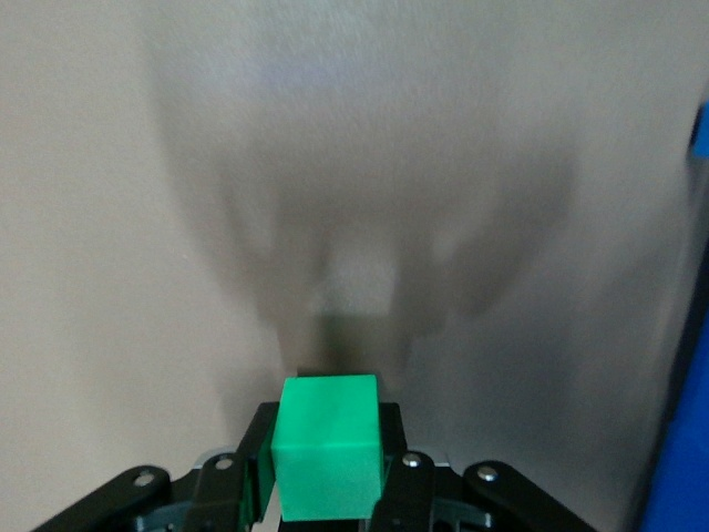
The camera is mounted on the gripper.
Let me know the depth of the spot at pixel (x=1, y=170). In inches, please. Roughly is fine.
6in
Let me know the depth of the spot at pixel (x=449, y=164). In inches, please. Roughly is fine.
6in
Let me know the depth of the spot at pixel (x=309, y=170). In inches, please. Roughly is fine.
6in
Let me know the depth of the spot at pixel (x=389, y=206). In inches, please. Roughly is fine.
6in
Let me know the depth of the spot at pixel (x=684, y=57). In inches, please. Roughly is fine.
5in
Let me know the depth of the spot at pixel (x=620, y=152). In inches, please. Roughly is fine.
6in
